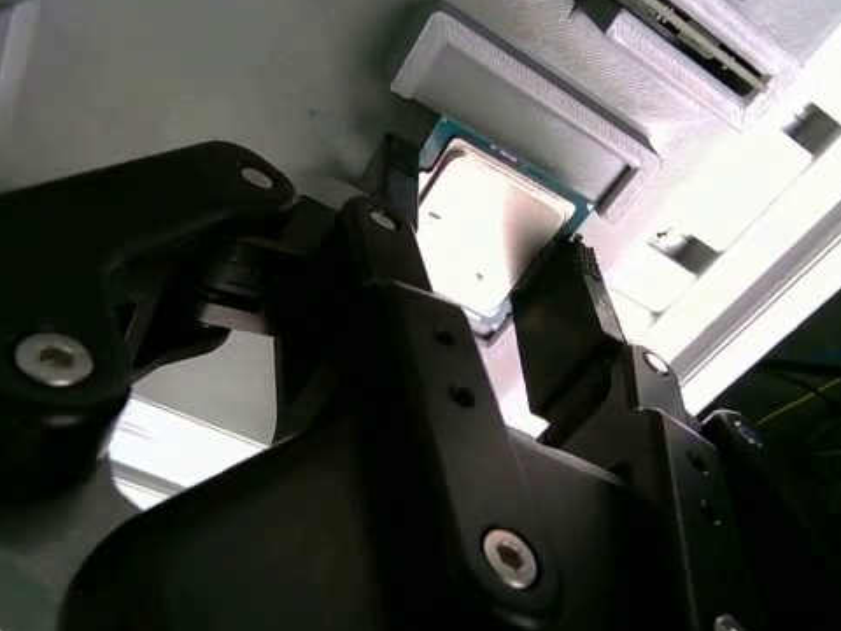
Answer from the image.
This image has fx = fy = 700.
[INFO] the grey holder block near (458, 69) major axis length: 0.057 m
[INFO] true width of the grey holder block near (458, 69): 0.017 m
